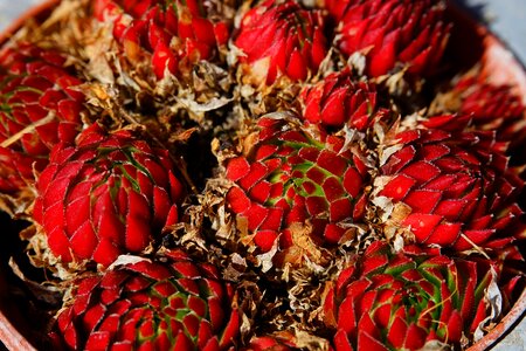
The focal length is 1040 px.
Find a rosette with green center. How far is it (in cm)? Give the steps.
Position in the image: (105, 197)
Endpoints: (39, 225), (174, 169)
Size in the image = √((174 − 39)² + (225 − 169)²) = 146 px
True size ≈ 4.0 cm
Depth = focal length × true size ÷ size in the image = 1040 × 4.0 ÷ 146 = 28.5 cm
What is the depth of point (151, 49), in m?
0.32
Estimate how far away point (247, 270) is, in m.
0.29
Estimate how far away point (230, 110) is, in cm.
32.5
